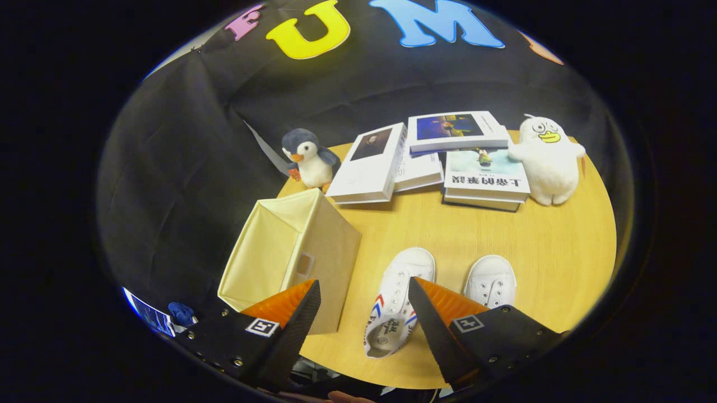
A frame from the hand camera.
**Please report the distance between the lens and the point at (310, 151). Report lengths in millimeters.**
About 448 mm.

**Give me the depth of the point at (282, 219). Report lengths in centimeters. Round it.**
About 42 cm.

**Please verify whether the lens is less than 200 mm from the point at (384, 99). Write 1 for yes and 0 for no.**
0

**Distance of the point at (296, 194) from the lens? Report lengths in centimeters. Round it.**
About 32 cm.

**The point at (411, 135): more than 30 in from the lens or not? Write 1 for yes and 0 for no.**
0

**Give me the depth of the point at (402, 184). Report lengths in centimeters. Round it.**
About 39 cm.

